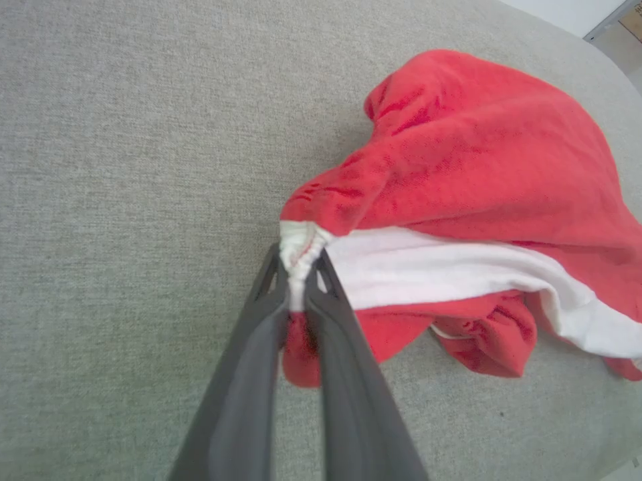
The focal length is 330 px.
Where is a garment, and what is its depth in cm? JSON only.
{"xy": [491, 153], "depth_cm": 12.7}
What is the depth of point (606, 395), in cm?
19.5
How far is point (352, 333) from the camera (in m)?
0.070
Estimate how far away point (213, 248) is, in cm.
13.5
